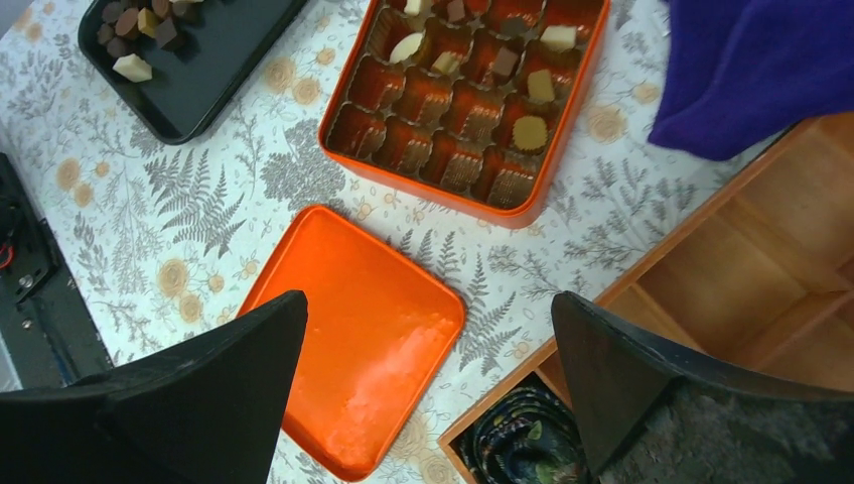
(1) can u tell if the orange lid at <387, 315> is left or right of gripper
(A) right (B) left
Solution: B
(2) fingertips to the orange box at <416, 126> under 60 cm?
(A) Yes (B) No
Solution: A
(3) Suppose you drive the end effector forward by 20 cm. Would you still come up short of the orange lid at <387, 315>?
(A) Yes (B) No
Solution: B
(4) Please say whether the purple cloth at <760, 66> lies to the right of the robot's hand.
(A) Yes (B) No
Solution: A
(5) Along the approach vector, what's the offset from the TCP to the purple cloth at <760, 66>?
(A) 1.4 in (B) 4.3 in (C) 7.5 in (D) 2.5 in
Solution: C
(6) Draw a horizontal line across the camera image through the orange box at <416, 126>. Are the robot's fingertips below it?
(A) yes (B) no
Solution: A
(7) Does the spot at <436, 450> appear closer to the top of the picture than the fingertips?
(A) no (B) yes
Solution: A
